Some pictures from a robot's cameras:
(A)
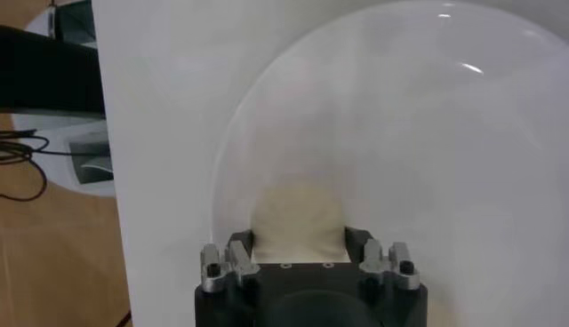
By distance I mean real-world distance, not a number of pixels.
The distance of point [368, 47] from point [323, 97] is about 4.9 centimeters.
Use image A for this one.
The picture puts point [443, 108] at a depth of 22.7 centimeters.
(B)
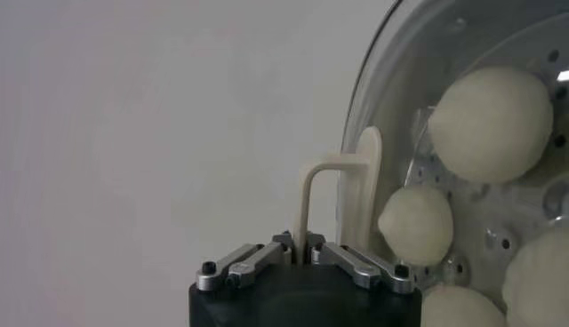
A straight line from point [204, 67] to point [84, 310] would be 46.0 centimeters long.
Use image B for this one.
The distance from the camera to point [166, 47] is 44.7 centimeters.
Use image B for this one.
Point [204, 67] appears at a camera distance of 45.6 centimeters.
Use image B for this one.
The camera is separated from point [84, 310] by 49.7 centimeters.
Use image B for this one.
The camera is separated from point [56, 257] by 47.9 centimeters.
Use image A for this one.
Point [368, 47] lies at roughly 21.9 centimeters from the camera.
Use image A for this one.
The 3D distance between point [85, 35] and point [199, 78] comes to 85.6 centimeters.
